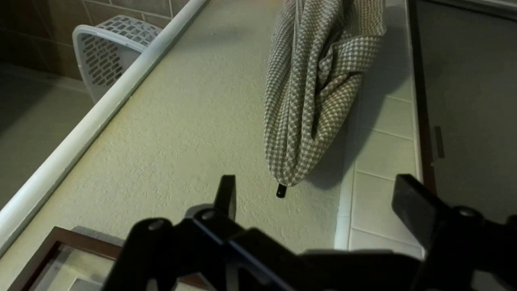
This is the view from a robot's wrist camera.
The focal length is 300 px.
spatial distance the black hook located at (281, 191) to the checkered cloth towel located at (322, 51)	242mm
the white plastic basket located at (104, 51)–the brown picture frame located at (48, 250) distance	1247mm
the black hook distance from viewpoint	493mm
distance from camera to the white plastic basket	1405mm
